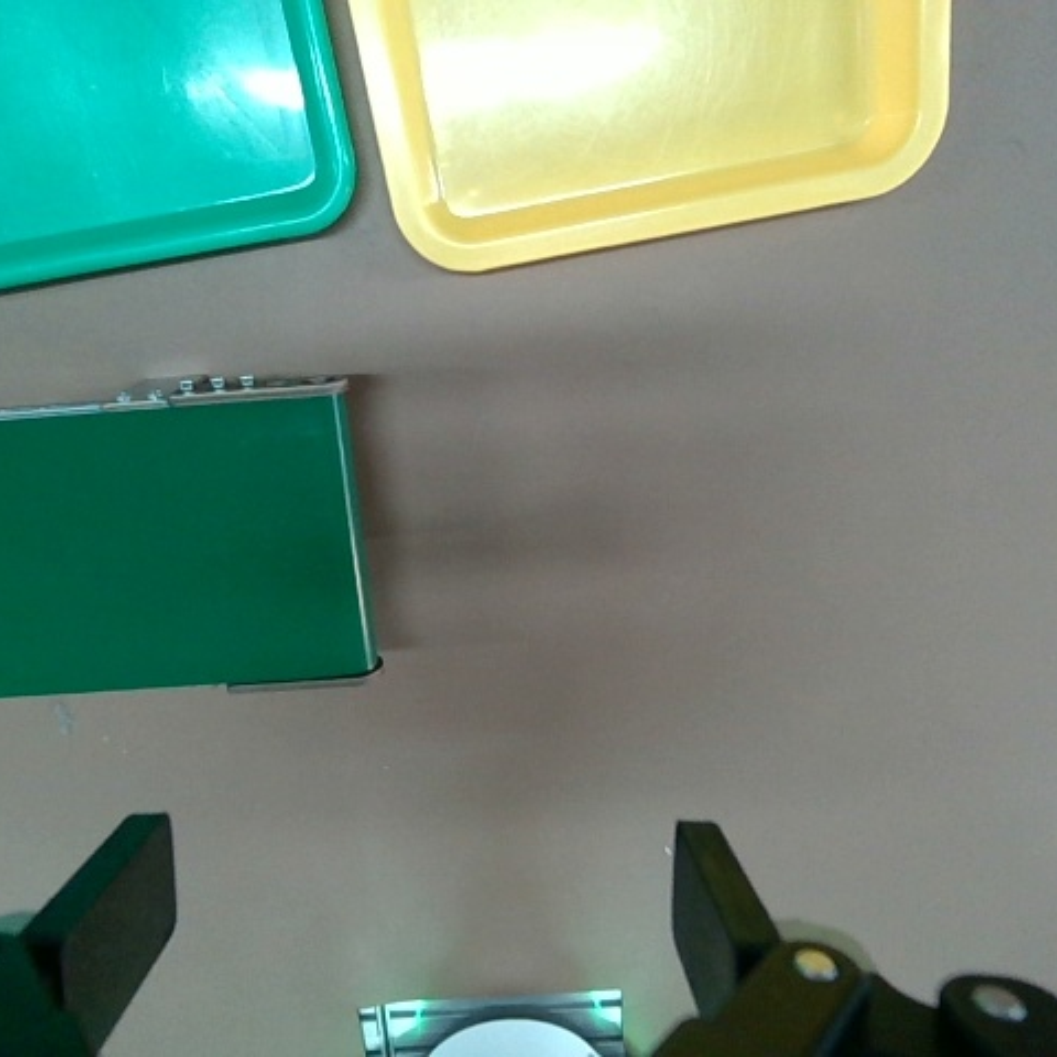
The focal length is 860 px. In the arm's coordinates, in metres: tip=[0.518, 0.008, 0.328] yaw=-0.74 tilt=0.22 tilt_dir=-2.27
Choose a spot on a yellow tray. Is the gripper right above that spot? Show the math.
Yellow tray: pixel (657, 113)
Where the gripper would land: (456, 442)
Gap right in the image ≈ 0.102 m
Gap up in the image ≈ 0.167 m
Image right, in the arm's axes = (cos(yaw), sin(yaw)) = (cos(-0.74), sin(-0.74)) = (0.738, -0.674)
Image up, in the arm's axes = (-sin(yaw), cos(yaw)) = (0.674, 0.738)
Move = gap right · image right + gap up · image up = 0.102 · (0.738, -0.674) + 0.167 · (0.674, 0.738) = (0.188, 0.054) m
Target = tip + move = (0.518, 0.008) + (0.188, 0.054) = (0.706, 0.062) m
Length of the move = √(0.188² + 0.054²) = 0.196 m
Lined up (within 0.02 m)? 0.196 ≥ 0.02, so no
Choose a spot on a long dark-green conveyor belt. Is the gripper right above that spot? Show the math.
Long dark-green conveyor belt: pixel (62, 553)
Where the gripper would land: (456, 442)
Gap right in the image ≈ -0.196 m
Gap up in the image ≈ -0.037 m
Image right, in the arm's axes = (cos(yaw), sin(yaw)) = (cos(-0.74), sin(-0.74)) = (0.738, -0.674)
Image up, in the arm's axes = (-sin(yaw), cos(yaw)) = (0.674, 0.738)
Move = gap right · image right + gap up · image up = -0.196 · (0.738, -0.674) + (-0.037) · (0.674, 0.738) = (-0.170, 0.105) m
Target = tip + move = (0.518, 0.008) + (-0.170, 0.105) = (0.348, 0.113) m
Length of the move = √((-0.170)² + 0.105²) = 0.200 m
Lined up (within 0.02 m)? 0.200 ≥ 0.02, so no
